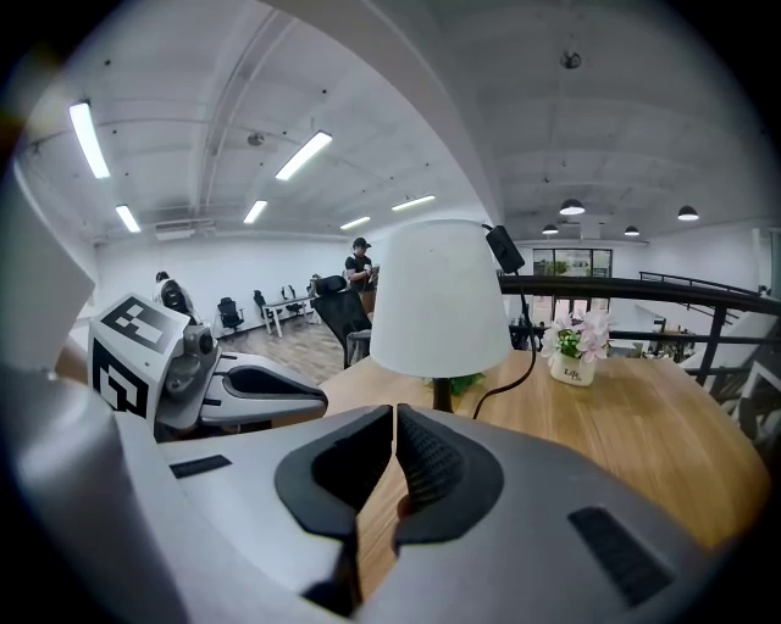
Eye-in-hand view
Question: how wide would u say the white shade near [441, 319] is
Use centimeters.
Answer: 16.2 centimeters

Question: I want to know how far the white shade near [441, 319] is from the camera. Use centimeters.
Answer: 19.8 centimeters

